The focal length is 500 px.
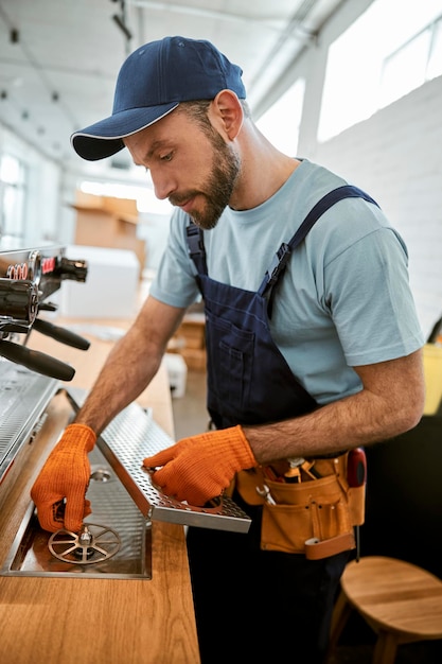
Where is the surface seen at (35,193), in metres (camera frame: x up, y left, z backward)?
(3.50, 4.69, -12.76)

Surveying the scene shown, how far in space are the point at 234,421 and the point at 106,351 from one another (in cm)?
124

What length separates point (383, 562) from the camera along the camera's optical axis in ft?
6.08

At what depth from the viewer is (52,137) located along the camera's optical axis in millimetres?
11062

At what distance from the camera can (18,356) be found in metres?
0.78

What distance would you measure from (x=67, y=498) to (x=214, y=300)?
548 millimetres

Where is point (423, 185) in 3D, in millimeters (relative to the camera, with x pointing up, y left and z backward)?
(880, -1214, -3025)

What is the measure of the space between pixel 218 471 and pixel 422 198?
8.59 feet

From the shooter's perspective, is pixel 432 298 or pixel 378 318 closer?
pixel 378 318

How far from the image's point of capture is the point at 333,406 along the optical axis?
1.00m

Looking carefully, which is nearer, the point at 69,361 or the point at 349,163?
the point at 69,361

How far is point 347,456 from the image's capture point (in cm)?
117

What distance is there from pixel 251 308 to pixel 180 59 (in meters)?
0.50

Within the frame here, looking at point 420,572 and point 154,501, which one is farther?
point 420,572

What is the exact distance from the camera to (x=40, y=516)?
857 mm

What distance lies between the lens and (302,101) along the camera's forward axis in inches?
219

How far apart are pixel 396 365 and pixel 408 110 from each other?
9.51 ft

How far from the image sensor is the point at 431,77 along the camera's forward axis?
3041 millimetres

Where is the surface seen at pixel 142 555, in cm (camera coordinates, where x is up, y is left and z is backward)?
(-38, 14, -87)

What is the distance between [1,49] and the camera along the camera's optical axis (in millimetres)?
6223

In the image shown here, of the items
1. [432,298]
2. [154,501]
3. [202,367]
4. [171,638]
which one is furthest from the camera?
[202,367]

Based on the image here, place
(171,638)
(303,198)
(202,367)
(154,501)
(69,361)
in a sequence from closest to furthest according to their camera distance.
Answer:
1. (171,638)
2. (154,501)
3. (303,198)
4. (69,361)
5. (202,367)

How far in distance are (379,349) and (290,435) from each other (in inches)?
9.5
